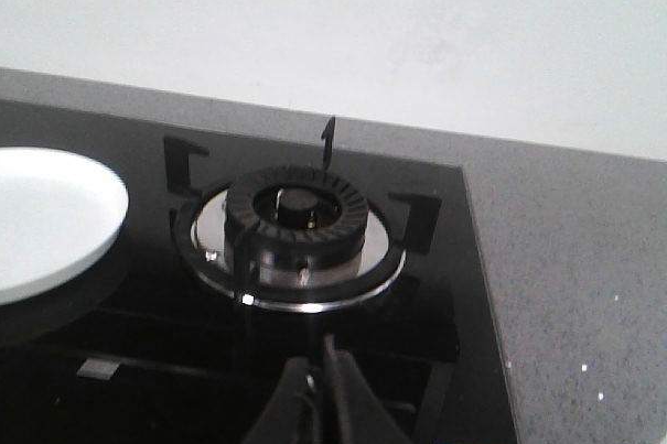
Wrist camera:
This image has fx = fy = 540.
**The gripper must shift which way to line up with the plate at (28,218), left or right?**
The answer is left.

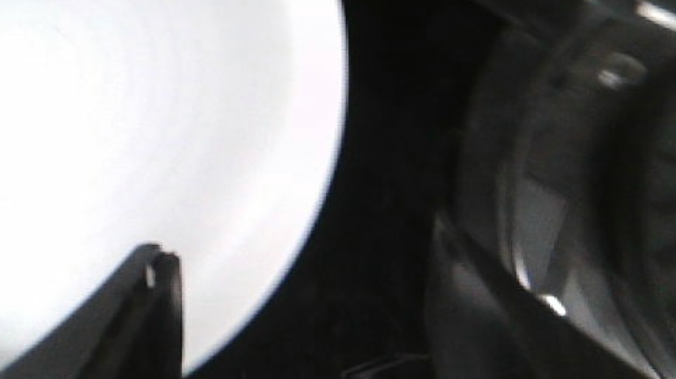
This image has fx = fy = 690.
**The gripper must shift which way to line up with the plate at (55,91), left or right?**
The answer is left.

